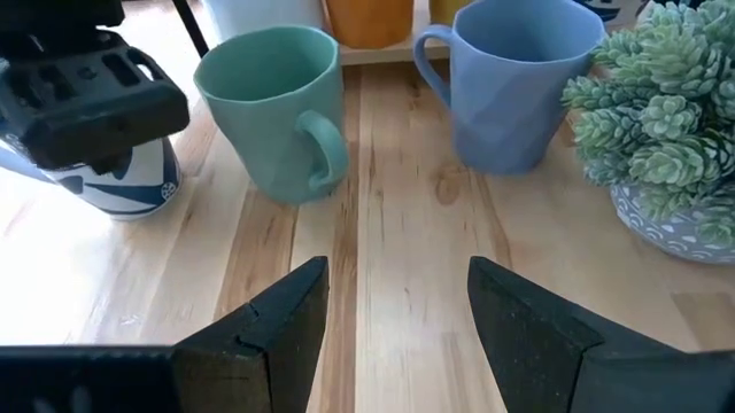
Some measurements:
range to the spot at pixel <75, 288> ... 248 mm
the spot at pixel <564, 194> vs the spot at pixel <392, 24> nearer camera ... The spot at pixel <564, 194>
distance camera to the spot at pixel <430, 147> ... 308 mm
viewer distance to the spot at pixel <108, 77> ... 141 mm
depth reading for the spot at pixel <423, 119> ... 331 mm
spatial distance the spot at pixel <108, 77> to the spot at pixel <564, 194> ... 275 mm
